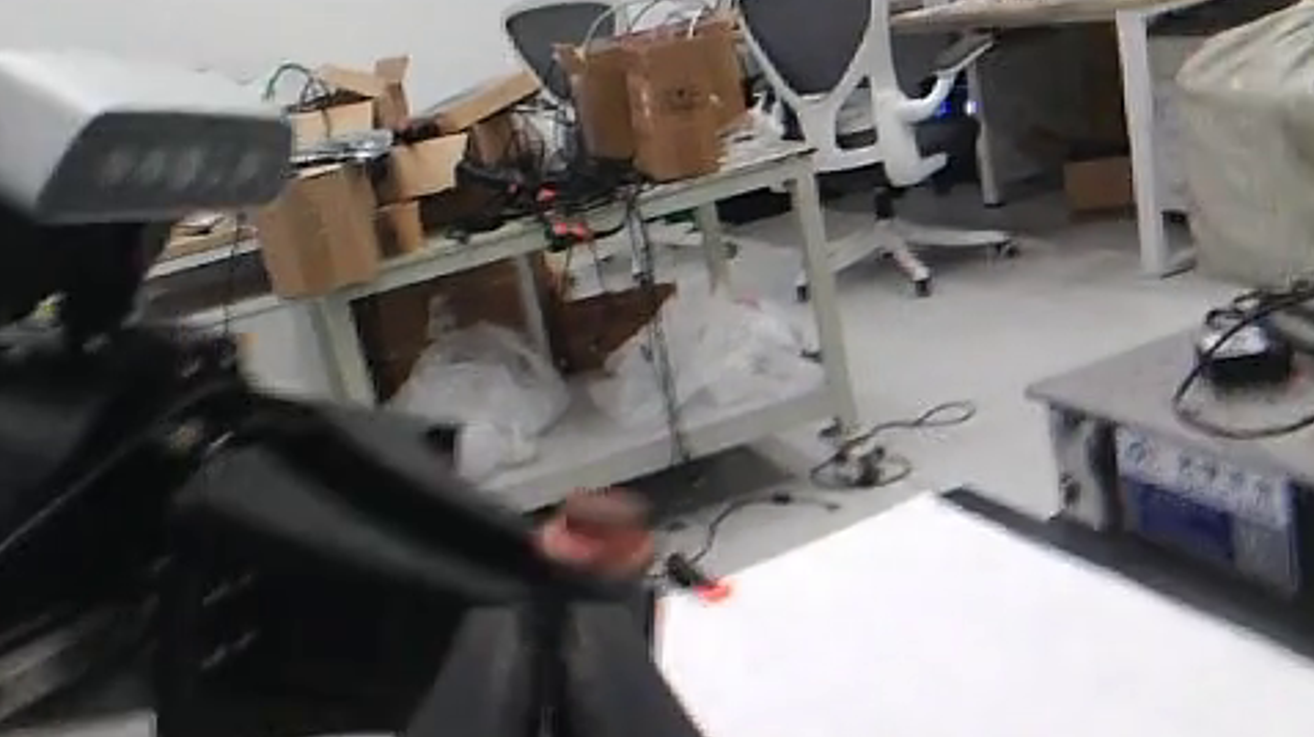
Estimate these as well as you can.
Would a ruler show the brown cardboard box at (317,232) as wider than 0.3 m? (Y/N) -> N
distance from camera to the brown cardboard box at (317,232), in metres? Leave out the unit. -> 2.18
